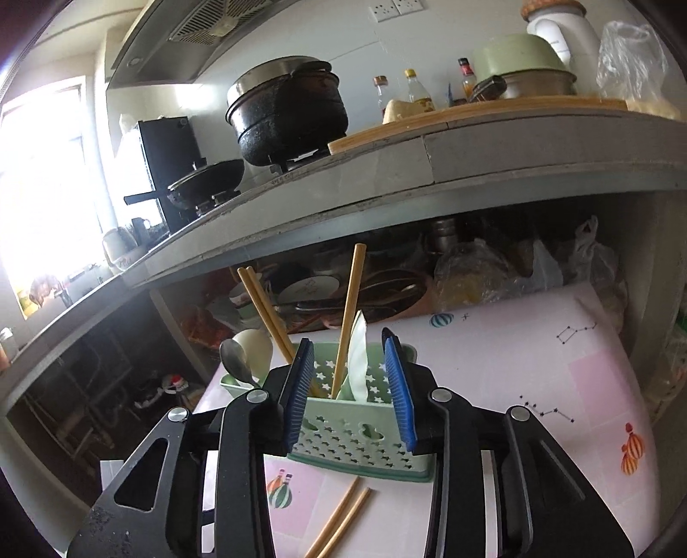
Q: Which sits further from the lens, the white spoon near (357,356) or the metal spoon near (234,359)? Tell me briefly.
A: That would be the metal spoon.
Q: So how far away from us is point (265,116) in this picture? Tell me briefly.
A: 42.7 cm.
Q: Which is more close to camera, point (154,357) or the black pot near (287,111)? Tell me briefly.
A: The black pot near (287,111) is closest.
